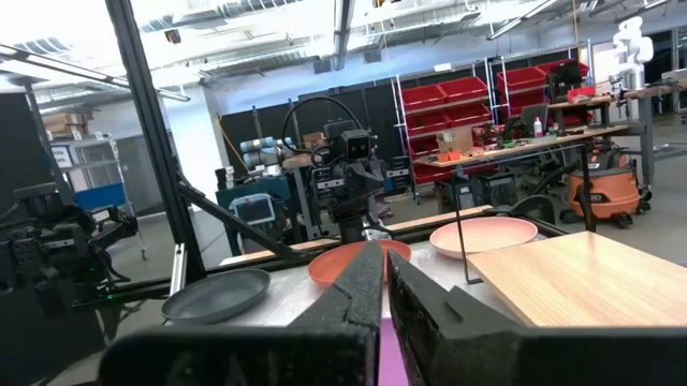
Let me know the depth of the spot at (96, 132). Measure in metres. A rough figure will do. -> 4.10 m
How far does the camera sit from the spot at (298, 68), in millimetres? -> 4537 mm
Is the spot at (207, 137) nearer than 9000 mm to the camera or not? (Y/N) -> Y
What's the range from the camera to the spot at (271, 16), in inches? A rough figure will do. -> 152 in
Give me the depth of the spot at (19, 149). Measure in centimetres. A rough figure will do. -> 199 cm
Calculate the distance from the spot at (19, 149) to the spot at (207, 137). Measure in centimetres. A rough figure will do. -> 244 cm
